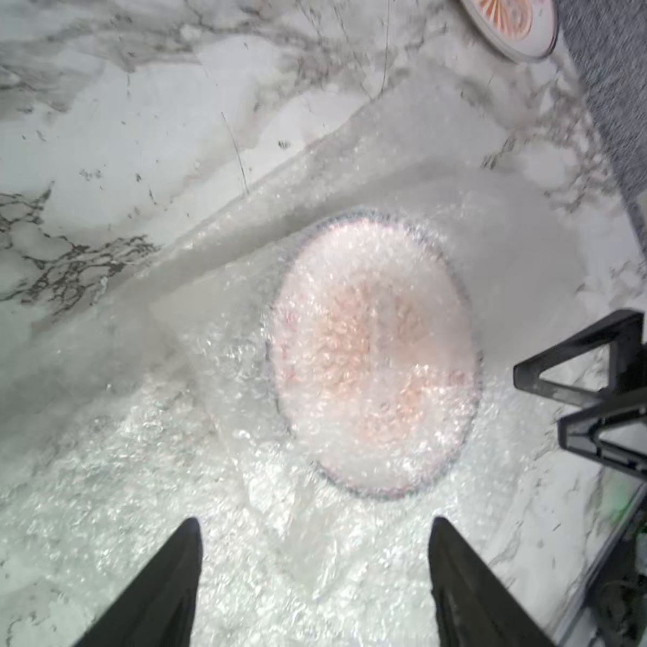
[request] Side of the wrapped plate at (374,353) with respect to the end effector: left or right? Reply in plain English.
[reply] Pretty sure it's right.
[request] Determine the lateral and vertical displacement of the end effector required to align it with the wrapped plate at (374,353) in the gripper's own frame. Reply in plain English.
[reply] It's 5cm to the right and 4cm down.
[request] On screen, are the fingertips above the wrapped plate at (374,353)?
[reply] No.
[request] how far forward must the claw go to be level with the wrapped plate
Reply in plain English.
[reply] 16cm in the pointing direction.
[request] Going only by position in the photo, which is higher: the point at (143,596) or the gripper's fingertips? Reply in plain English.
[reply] The gripper's fingertips are higher in the photo.
